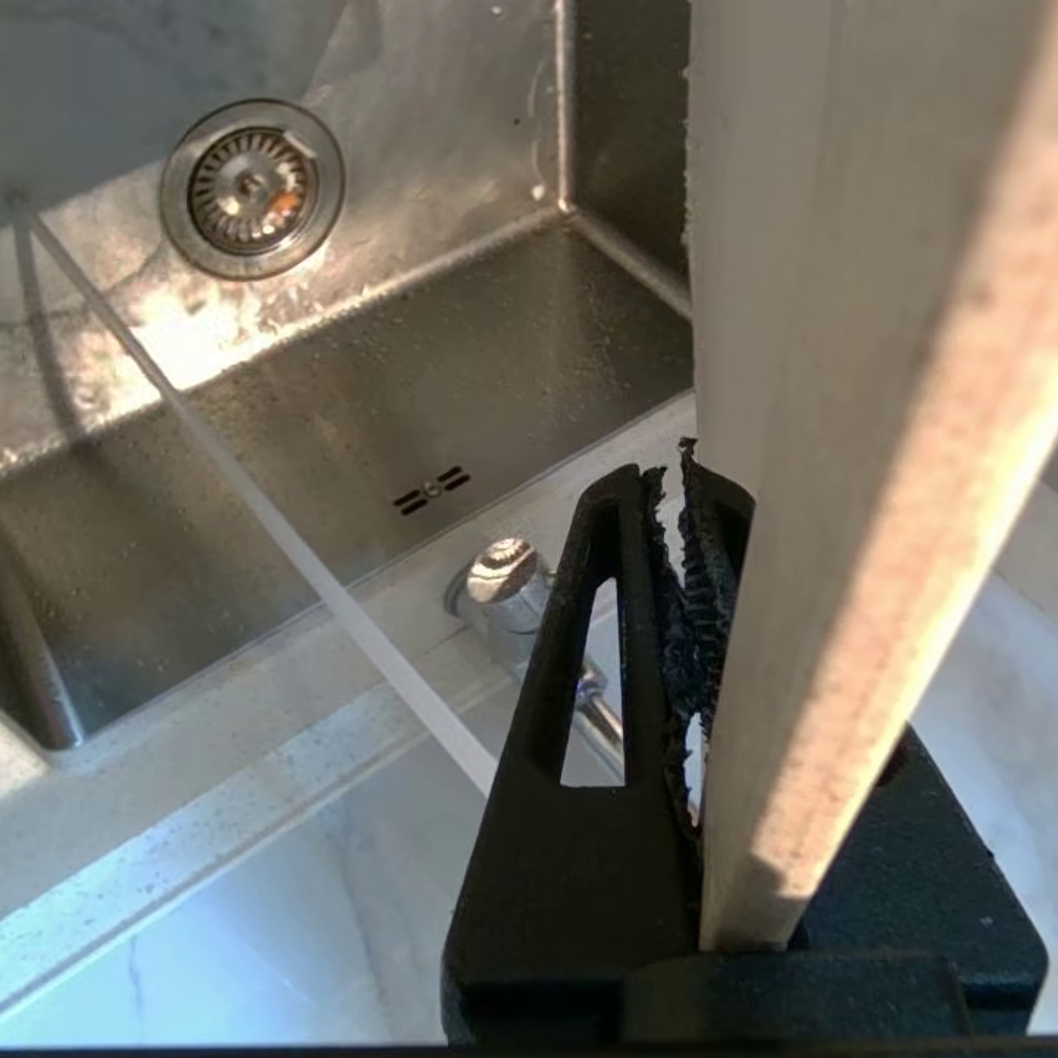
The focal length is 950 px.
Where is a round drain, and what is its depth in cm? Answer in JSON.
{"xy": [256, 166], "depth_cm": 57.5}
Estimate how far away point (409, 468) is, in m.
0.614
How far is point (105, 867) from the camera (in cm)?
54.8
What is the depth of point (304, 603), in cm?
55.6
